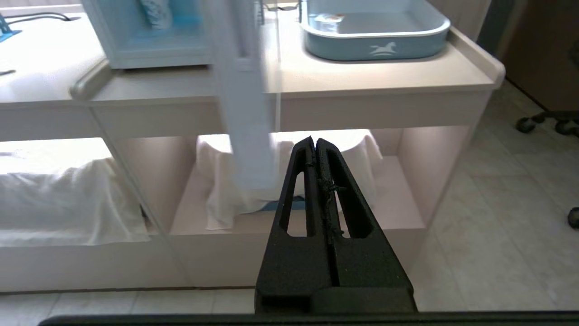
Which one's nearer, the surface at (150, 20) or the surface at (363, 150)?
The surface at (150, 20).
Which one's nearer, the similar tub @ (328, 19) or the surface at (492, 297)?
The similar tub @ (328, 19).
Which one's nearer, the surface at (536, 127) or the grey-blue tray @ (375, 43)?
The grey-blue tray @ (375, 43).
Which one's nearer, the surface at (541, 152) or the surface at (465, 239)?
The surface at (465, 239).
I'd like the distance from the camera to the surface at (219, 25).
23.7 cm.
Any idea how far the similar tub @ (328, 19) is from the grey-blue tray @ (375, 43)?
13.3 cm.
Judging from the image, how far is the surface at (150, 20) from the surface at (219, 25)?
60.8 cm.
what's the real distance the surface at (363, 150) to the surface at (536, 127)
164.1 cm.
